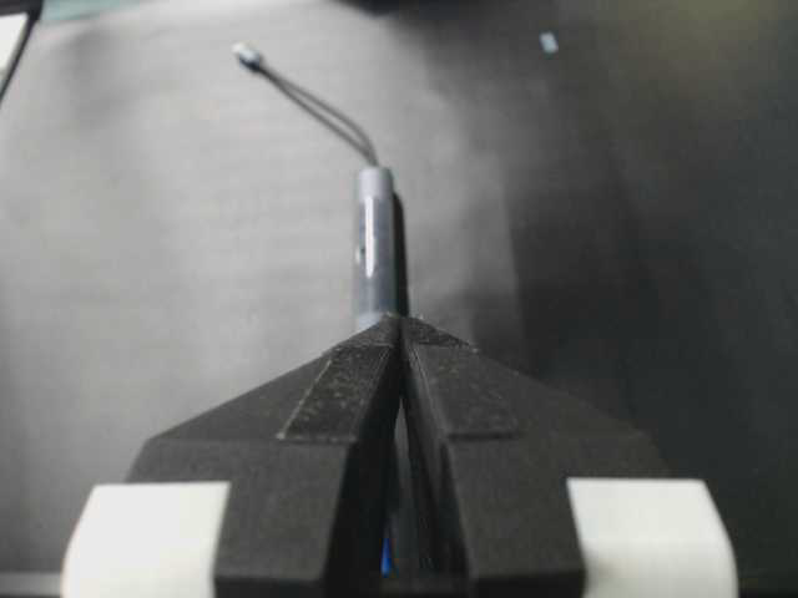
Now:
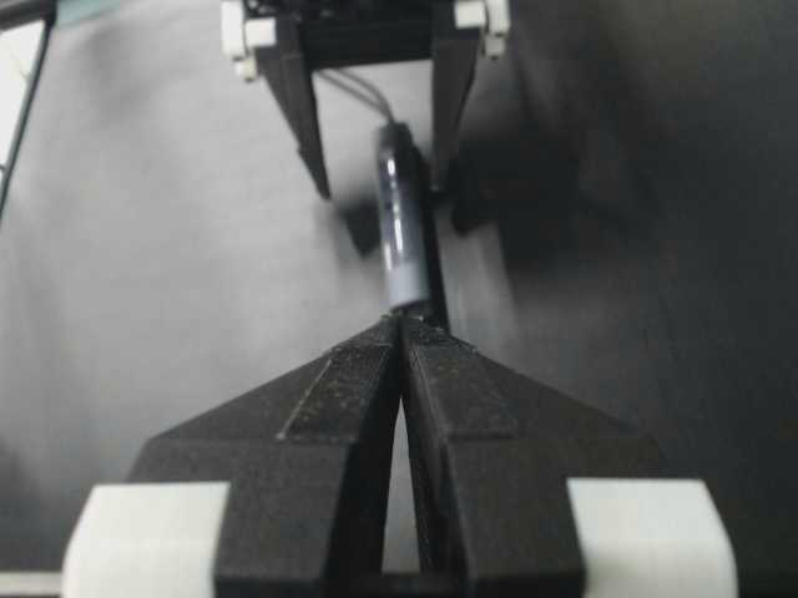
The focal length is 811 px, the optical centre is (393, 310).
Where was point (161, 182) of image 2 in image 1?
[131, 195]
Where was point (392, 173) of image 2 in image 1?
[372, 218]
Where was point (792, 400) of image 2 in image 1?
[746, 493]
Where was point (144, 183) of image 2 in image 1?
[112, 194]
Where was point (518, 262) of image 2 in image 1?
[487, 322]
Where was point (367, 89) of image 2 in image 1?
[353, 130]
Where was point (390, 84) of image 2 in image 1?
[379, 130]
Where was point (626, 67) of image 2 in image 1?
[612, 143]
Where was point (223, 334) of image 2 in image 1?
[179, 360]
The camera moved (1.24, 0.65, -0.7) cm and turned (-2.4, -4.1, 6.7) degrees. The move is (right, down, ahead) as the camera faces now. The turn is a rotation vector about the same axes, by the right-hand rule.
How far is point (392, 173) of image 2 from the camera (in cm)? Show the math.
Same point in image 1: (372, 218)
Lens distortion: small
Without the rotation = (372, 218) rotated by (2.4, 4.1, -6.7) degrees = (417, 183)
Disparity in x = 417 - 392 = 25 px
Pixels from centre = 417 - 393 = 24 px
Depth = (focal length × move right - pixels from centre × move ahead) / disparity = (811 × 1.24 - 24 × (-0.7)) / 25 = (1005.64 - (-16.8)) / 25 = 1022.44 / 25 = 40.9 cm
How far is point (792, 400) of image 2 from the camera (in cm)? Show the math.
Same point in image 1: (746, 493)
Lens distortion: small
Without the rotation = (746, 493) rotated by (2.4, 4.1, -6.7) degrees = (832, 417)
Disparity in x = 832 - 792 = 40 px
Pixels from centre = 832 - 393 = 439 px
Depth = (focal length × move right - pixels from centre × move ahead) / disparity = (811 × 1.24 - 439 × (-0.7)) / 40 = (1005.64 - (-307.3)) / 40 = 1312.94 / 40 = 32.8 cm
